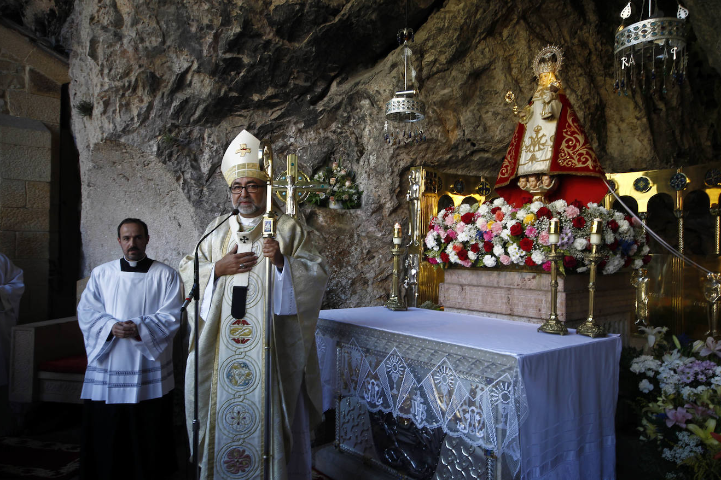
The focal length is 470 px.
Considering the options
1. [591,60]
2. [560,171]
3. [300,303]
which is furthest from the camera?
[591,60]

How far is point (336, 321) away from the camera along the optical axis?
3.90 meters

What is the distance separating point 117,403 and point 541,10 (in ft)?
24.3

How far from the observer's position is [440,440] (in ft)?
11.1

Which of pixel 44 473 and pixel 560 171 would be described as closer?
pixel 44 473

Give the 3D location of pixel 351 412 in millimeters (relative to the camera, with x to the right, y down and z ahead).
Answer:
(-76, 1485, 4059)

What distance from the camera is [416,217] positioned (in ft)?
20.0

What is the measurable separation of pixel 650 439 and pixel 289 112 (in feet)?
18.3

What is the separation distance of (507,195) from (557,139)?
0.92 meters

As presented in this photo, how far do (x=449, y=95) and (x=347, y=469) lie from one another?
4960mm

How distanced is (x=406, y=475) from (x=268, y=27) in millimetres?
5398

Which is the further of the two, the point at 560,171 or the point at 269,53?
the point at 269,53

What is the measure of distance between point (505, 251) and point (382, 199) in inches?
111

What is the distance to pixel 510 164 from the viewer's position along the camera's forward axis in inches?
210

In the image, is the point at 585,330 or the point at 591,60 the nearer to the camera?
the point at 585,330

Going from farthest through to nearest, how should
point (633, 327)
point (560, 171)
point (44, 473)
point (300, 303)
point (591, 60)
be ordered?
1. point (591, 60)
2. point (633, 327)
3. point (560, 171)
4. point (44, 473)
5. point (300, 303)

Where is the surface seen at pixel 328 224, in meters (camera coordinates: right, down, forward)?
(-0.43, -0.20, 6.39)

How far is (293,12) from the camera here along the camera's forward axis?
6.06m

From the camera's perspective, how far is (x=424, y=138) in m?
5.31

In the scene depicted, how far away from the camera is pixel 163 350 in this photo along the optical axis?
3.79m

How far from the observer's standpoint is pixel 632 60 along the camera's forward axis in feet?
12.3

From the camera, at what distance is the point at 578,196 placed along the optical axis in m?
5.14

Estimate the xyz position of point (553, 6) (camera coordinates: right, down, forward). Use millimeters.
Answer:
(2929, -3550, 7116)
